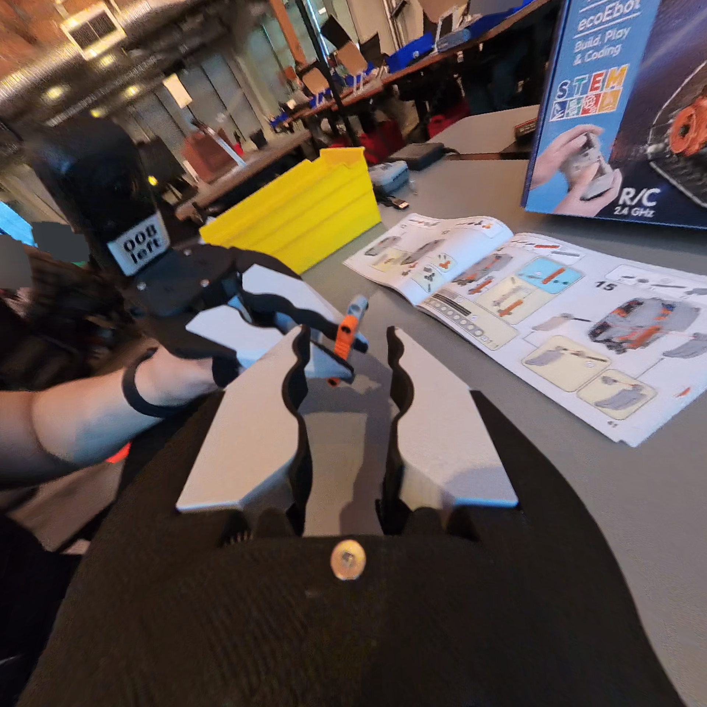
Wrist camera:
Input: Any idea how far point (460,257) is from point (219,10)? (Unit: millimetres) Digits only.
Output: 7528
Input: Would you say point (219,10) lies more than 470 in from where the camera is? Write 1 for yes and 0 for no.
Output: 0
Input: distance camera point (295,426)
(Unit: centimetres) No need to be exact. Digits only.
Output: 8
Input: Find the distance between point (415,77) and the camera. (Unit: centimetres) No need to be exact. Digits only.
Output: 220
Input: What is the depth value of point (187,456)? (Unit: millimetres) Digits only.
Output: 73
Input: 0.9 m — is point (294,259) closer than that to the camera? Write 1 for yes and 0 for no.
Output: 1
